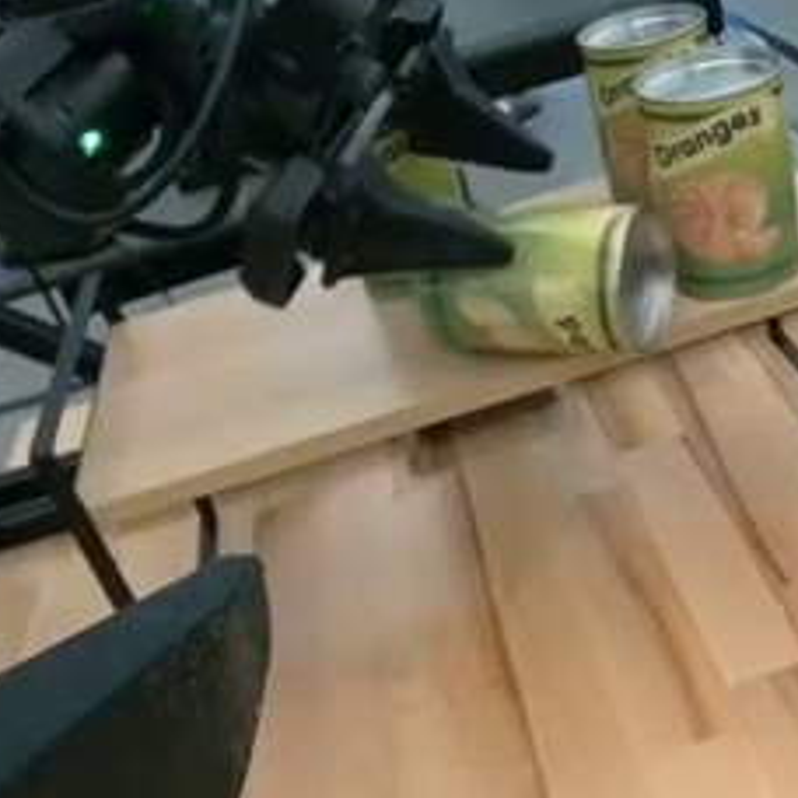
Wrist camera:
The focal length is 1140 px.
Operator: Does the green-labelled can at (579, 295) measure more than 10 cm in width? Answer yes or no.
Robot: No.
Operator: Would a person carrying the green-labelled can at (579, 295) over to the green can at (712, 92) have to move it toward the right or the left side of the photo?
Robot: right
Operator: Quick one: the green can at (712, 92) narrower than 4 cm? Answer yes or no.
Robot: No.
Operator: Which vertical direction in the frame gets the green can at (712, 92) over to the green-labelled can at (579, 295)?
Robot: down
